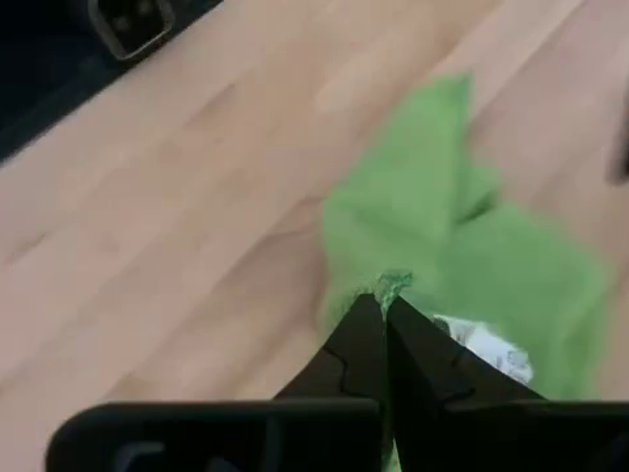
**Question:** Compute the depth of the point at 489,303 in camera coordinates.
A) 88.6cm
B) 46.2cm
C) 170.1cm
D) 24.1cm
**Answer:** D)

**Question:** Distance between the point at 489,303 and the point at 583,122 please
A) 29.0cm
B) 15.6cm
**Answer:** B)

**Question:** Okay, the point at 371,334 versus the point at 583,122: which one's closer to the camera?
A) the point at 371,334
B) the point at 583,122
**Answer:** A)

